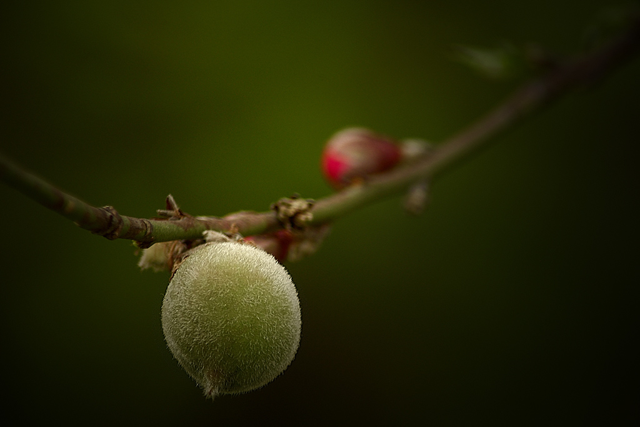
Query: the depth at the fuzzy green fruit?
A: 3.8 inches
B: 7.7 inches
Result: A: 3.8 inches
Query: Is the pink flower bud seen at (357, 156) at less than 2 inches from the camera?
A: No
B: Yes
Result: A: No
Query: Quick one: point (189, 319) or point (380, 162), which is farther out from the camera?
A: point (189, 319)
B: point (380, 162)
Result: B: point (380, 162)
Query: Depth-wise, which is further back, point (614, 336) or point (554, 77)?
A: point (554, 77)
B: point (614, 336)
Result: B: point (614, 336)
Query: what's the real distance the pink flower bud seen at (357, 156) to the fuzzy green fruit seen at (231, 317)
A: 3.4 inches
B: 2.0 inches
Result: B: 2.0 inches
